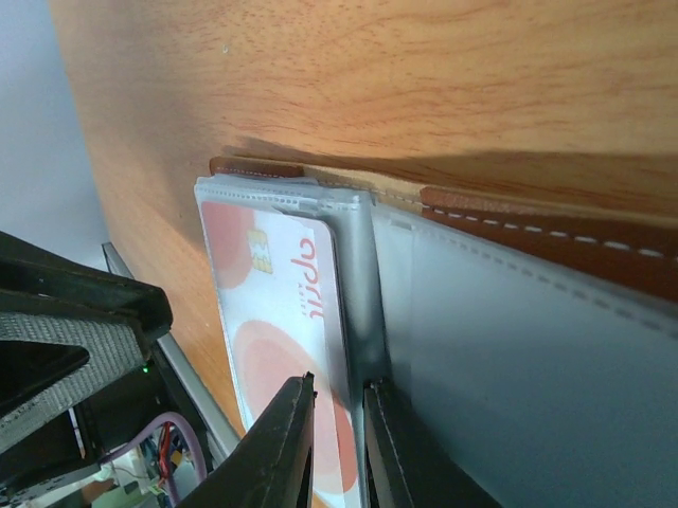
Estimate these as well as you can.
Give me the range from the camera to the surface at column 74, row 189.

571 millimetres

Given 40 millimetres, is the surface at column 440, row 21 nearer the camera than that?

no

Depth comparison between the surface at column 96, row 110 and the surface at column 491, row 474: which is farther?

the surface at column 96, row 110

